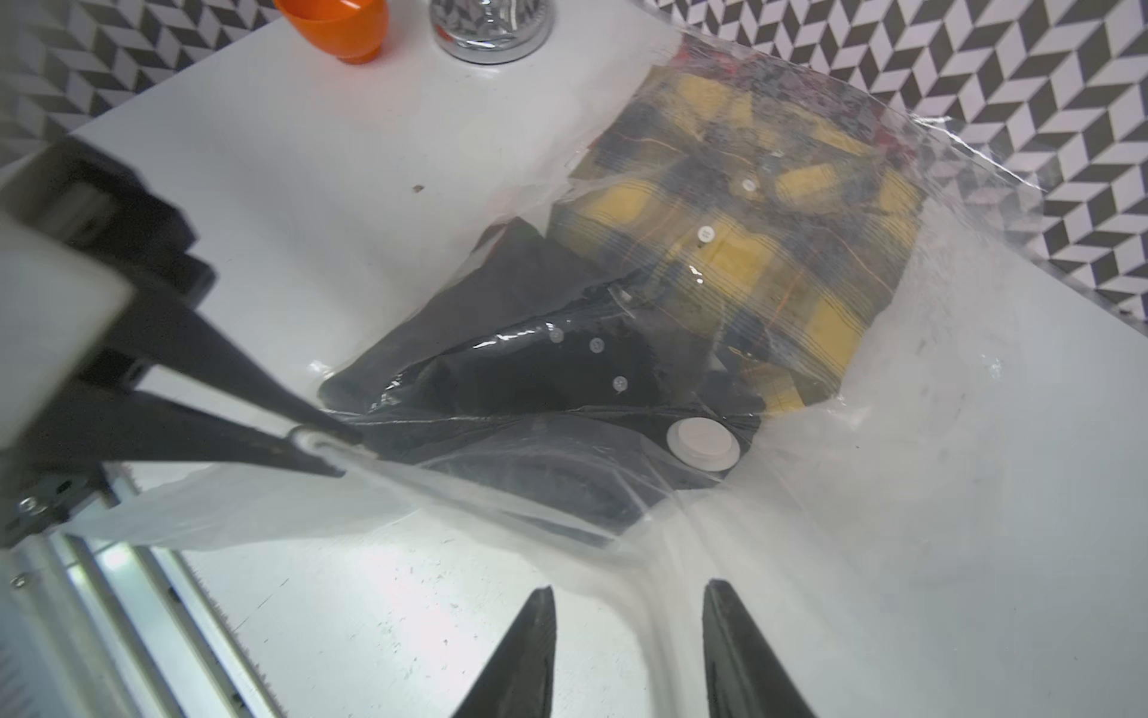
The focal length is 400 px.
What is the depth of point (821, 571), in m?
0.31
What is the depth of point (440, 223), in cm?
40.3
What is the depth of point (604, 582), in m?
0.29
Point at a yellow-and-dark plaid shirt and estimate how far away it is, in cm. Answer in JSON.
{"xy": [743, 198], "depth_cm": 33.8}
